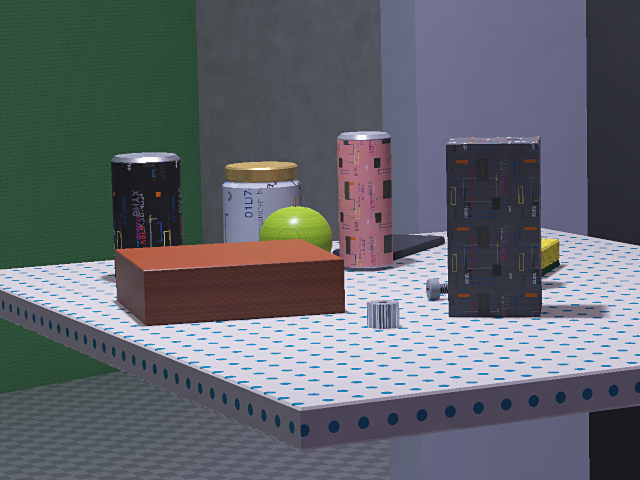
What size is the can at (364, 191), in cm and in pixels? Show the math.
Physical size ≈ 13.6 cm
Edge pixels: (363, 132), (366, 271)
Size in pixels = sqrt((366 - 363)^2 + (271 - 132)^2) = 139 px
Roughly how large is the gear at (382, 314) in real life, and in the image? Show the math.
Physical size ≈ 2.6 cm
Edge pixels: (367, 314), (398, 314)
Size in pixels = 398 - 367 = 31 px
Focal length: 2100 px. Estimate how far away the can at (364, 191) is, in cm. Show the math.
Depth = focal length * physical size / size in pixels = 2100 * 13.6 / 139 = 205.5 cm
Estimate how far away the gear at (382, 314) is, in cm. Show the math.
Depth = focal length * physical size / size in pixels = 2100 * 2.6 / 31 = 176.1 cm
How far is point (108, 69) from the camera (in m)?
5.593
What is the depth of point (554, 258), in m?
2.040
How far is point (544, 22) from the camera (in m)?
3.430
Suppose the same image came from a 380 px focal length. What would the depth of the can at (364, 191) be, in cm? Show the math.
Depth = focal length * physical size / size in pixels = 380 * 13.6 / 139 = 37.2 cm
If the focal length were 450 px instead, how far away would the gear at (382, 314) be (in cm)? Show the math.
Depth = focal length * physical size / size in pixels = 450 * 2.6 / 31 = 37.7 cm
